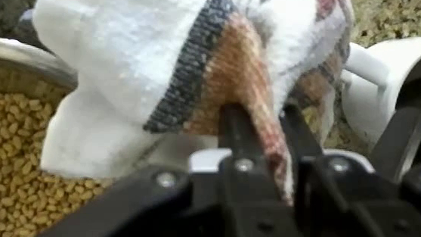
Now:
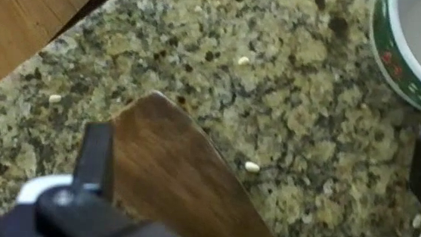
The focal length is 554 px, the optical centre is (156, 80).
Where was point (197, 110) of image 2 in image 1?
out of view
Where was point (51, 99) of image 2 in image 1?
out of view
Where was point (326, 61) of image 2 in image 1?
out of view
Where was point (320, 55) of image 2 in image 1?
out of view
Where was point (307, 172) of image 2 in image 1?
out of view
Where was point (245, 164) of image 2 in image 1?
out of view
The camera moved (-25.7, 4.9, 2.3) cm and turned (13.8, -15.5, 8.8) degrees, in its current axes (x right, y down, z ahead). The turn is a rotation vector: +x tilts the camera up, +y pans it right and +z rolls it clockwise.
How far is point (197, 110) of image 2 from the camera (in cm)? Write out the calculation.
Same point in image 1: out of view, so can't triangulate
Estimated depth ≈ 39.0 cm
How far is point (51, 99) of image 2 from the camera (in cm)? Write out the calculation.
Same point in image 1: out of view, so can't triangulate
Estimated depth ≈ 40.6 cm
